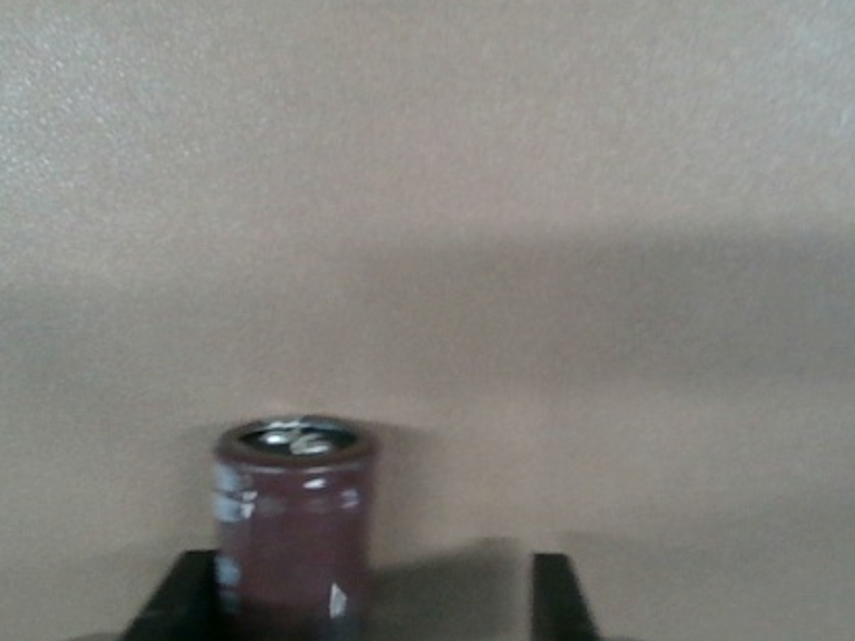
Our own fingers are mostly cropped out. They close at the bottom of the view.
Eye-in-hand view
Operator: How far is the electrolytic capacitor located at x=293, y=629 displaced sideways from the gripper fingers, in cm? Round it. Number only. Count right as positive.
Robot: -1
